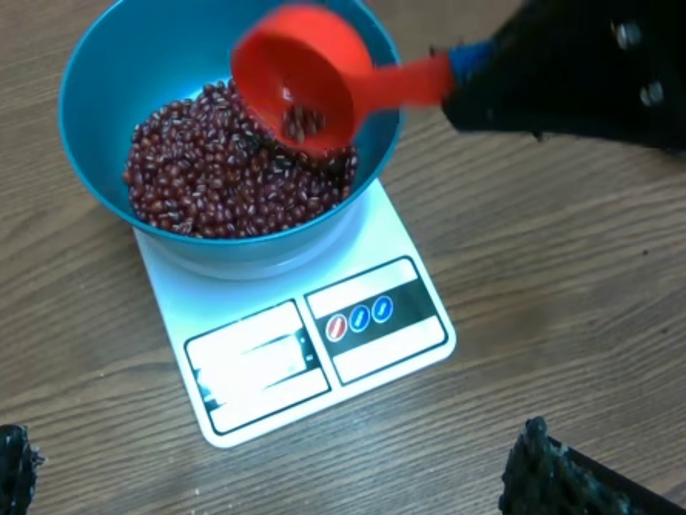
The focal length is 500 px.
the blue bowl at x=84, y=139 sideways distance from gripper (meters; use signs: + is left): +0.10
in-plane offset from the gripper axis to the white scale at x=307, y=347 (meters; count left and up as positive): [-0.02, -0.09]
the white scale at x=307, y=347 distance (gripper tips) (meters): 0.19
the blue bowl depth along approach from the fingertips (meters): 0.18
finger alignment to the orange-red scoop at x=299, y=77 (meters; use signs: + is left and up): [-0.01, +0.05]
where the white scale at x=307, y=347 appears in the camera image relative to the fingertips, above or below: above
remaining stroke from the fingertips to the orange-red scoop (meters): 0.18
